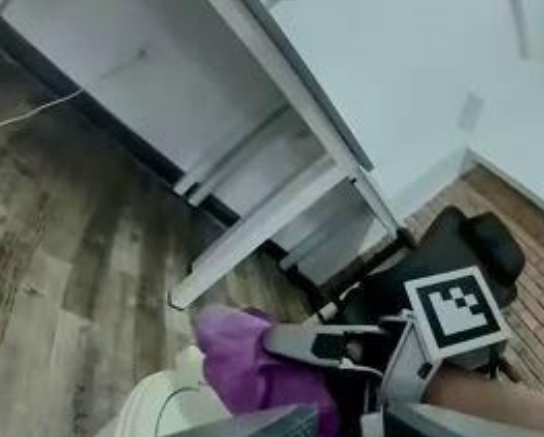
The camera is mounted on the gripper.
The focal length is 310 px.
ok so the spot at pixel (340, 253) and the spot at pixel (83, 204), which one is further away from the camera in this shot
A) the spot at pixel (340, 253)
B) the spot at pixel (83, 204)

A

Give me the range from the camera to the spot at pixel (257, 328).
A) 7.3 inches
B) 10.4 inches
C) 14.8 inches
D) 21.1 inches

B

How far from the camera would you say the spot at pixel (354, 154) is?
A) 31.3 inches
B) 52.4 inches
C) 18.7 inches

A

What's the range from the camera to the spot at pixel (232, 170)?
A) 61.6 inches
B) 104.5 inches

A

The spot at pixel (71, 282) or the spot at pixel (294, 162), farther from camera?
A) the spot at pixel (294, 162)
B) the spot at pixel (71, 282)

A

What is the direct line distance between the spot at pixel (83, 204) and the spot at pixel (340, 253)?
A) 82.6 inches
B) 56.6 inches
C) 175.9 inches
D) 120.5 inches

B

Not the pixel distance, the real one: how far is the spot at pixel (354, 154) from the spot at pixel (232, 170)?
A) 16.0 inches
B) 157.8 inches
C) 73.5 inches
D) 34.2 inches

D

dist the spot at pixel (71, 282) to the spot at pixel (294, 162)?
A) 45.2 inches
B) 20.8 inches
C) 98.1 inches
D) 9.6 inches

A

